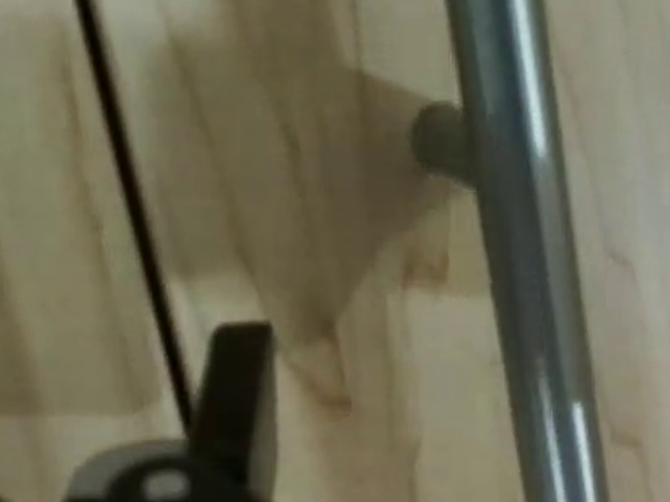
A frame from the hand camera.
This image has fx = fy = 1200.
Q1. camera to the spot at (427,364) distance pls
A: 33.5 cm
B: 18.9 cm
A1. B

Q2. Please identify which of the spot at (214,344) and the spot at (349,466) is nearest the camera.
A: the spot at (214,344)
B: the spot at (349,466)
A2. A

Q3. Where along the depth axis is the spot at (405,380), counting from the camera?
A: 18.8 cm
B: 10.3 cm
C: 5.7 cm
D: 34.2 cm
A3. A

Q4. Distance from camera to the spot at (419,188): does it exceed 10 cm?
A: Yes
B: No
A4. A

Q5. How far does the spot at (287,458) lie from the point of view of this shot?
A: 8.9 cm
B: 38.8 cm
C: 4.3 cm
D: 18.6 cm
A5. D

